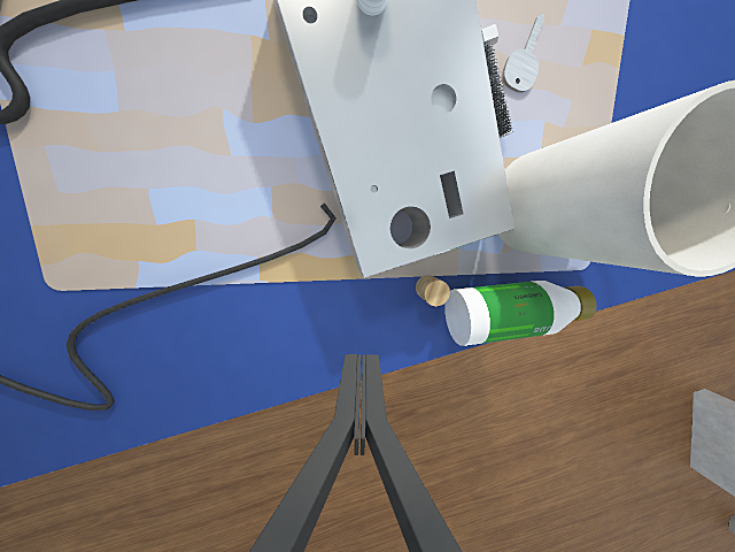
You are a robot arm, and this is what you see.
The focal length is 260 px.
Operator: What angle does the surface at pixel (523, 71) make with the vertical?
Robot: approx. 90°
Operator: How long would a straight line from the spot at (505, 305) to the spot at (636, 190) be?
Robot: approx. 4.1 in
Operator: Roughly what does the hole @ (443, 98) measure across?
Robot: approx. 0.7 in
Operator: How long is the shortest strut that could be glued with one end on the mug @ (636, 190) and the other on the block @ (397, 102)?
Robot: approx. 0.4 in
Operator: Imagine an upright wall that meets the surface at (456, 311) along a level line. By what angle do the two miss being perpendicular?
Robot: approx. 90°
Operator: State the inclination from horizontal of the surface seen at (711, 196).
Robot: approx. 90°
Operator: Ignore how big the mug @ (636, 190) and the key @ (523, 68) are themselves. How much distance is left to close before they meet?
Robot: approx. 1.8 in
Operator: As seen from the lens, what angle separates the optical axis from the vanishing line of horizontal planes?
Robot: approx. 77°
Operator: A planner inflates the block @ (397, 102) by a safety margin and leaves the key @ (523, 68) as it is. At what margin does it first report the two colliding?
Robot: approx. 1.6 in
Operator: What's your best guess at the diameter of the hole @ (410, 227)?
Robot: approx. 1.1 in
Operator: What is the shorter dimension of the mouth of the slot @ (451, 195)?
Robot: approx. 0.4 in
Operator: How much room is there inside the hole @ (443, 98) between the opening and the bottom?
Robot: approx. 0.2 in
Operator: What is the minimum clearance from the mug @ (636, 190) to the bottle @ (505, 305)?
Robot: approx. 0.8 in
